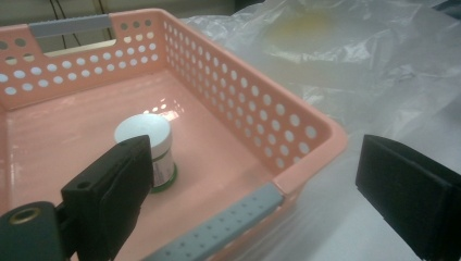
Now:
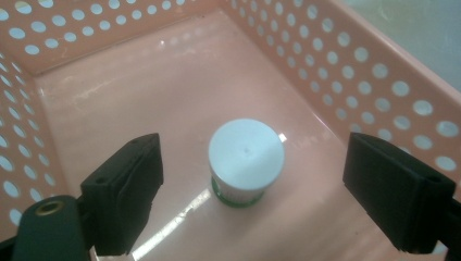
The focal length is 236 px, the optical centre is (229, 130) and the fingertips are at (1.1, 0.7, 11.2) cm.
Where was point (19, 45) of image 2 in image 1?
[1, 86]
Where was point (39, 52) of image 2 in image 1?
[16, 93]
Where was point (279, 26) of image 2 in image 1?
[209, 81]
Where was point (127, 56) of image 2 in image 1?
[87, 98]
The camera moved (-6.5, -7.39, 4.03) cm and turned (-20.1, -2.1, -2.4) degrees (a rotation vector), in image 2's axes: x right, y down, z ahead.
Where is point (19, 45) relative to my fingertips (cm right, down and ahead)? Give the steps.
Match in image 1: (1, 86)
Lens distortion: small
Without the rotation = (1, 86) rotated by (20.1, 2.1, 2.4) degrees = (-10, -17)
Disparity in y = -17 - 45 = -62 px
Pixels from centre = -17 - 130 = -147 px
Depth = (focal length × move down - pixels from centre × move ahead) / disparity = (236 × (-7.39) - (-147) × 4.03) / (-62) = (-1744.04 - (-592.41)) / (-62) = -1151.63 / (-62) = 18.6 cm
Right of the camera = (x - centre x) × depth / focal length = (19 - 229) × 18.6 / 236 = -16.6 cm
Down from the camera = (y - centre y) × depth / focal length = (45 - 130) × 18.6 / 236 = -6.7 cm
Offset = (right, down, depth) - fingertips = (-16.6, -6.7, 18.6) - (1.1, 0.7, 11.2) = (-17.7, -7.4, 7.4) cm
Between the fingers? no
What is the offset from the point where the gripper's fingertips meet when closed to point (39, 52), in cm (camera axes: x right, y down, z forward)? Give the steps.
Match in image 1: (16, 93)
Lens distortion: small
Without the rotation = (16, 93) rotated by (20.1, 2.1, 2.4) degrees = (8, -8)
Disparity in y = -8 - 52 = -60 px
Pixels from centre = -8 - 130 = -138 px
Depth = (focal length × move down - pixels from centre × move ahead) / disparity = (236 × (-7.39) - (-138) × 4.03) / (-60) = (-1744.04 - (-556.14)) / (-60) = -1187.9 / (-60) = 19.8 cm
Right of the camera = (x - centre x) × depth / focal length = (39 - 229) × 19.8 / 236 = -15.9 cm
Down from the camera = (y - centre y) × depth / focal length = (52 - 130) × 19.8 / 236 = -6.5 cm
Offset = (right, down, depth) - fingertips = (-15.9, -6.5, 19.8) - (1.1, 0.7, 11.2) = (-17.0, -7.2, 8.6) cm
Between the fingers? no
